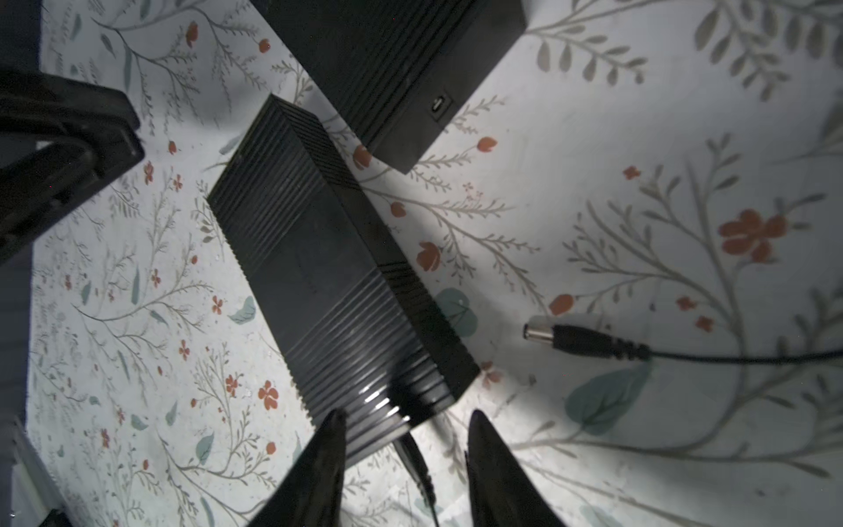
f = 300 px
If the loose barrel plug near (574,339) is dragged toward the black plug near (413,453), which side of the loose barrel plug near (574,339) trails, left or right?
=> right
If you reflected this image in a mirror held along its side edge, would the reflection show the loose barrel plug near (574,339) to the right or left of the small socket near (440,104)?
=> left
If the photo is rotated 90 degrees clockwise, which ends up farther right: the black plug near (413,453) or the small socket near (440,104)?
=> the small socket
